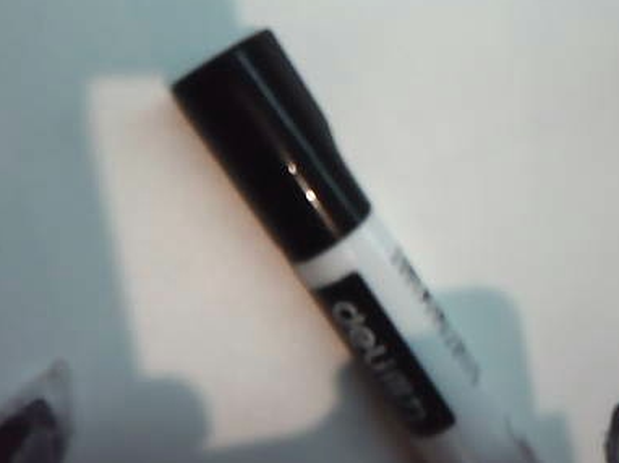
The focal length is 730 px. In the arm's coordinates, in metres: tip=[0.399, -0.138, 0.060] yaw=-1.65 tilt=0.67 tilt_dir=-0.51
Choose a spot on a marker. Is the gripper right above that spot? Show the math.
Marker: at (334, 284)
Where the gripper would land: (294, 389)
Gap right in the picture ≈ 0.003 m
Gap up in the picture ≈ 0.017 m
Picture right, in the arm's axes = (cos(yaw), sin(yaw)) = (cos(-1.65), sin(-1.65)) = (-0.079, -0.997)
Picture up, in the arm's axes = (-sin(yaw), cos(yaw)) = (0.997, -0.079)
Move = gap right * picture right + gap up * picture up = 0.003 * (-0.079, -0.997) + 0.017 * (0.997, -0.079) = (0.017, -0.004) m
Target = tip + move = (0.399, -0.138) + (0.017, -0.004) = (0.416, -0.142) m
Length of the move = sqrt(0.017^2 + (-0.004)^2) = 0.017 m
Lined up (within 0.02 m)? 0.017 < 0.02, so yes
